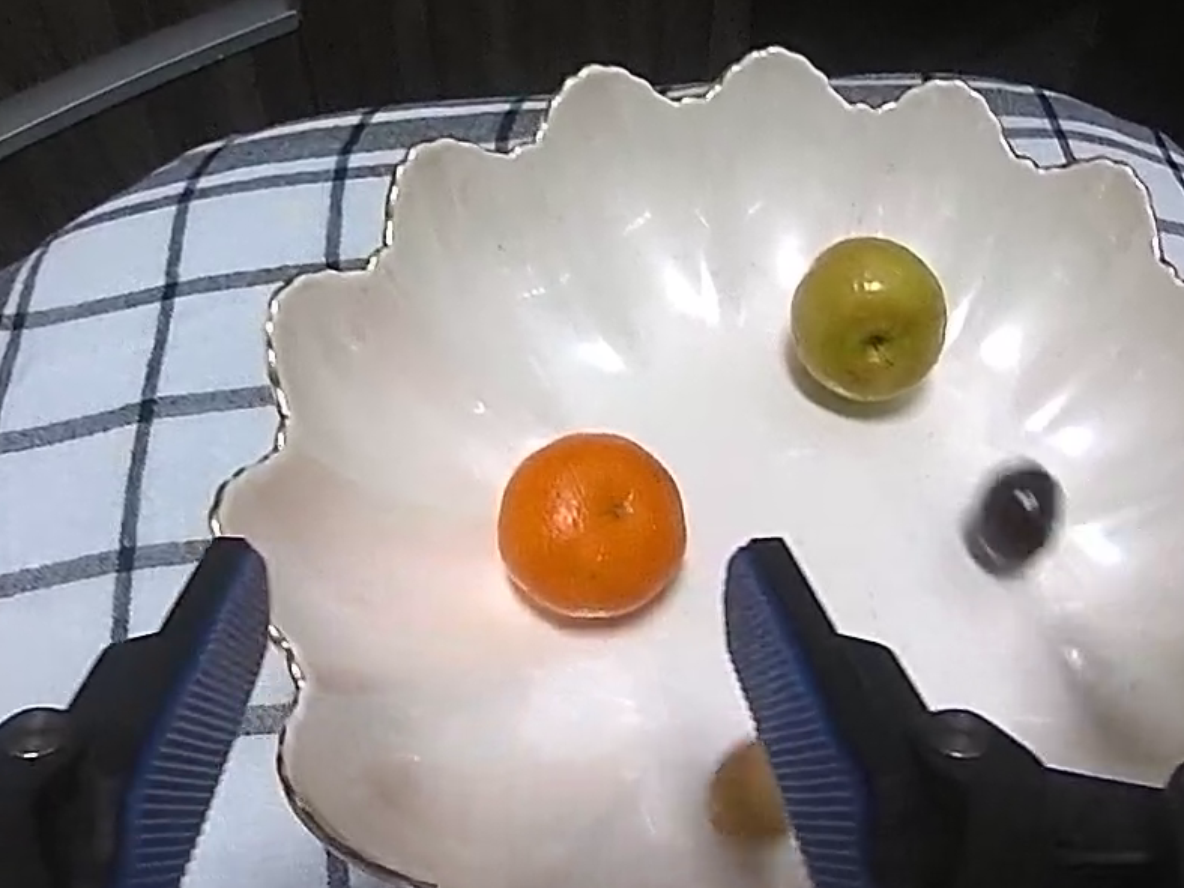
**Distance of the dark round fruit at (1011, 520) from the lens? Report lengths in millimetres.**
212 mm

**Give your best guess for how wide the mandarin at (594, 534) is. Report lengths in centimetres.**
4.5 cm

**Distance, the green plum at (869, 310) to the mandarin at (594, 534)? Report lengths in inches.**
4.0 in

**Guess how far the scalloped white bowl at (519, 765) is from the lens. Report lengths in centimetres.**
19.7 cm

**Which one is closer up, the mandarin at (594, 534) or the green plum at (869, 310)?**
the mandarin

